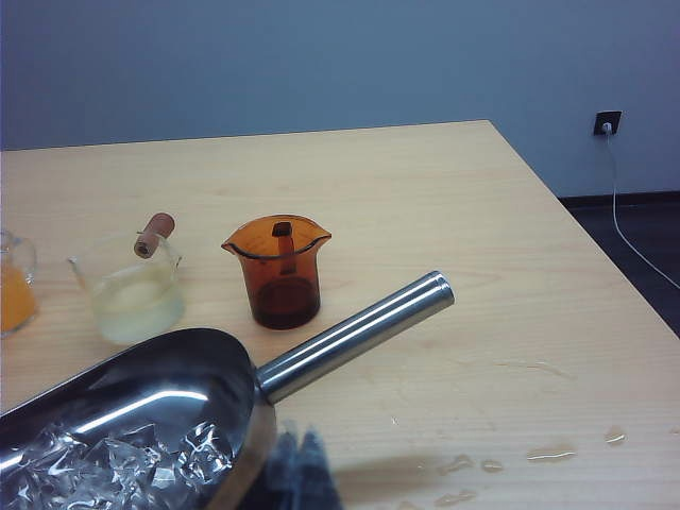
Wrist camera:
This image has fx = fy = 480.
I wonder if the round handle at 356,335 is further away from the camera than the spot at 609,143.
No.
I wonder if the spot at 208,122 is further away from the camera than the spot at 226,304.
Yes.
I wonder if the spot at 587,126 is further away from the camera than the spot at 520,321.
Yes.
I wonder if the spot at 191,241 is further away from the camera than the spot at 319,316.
Yes.
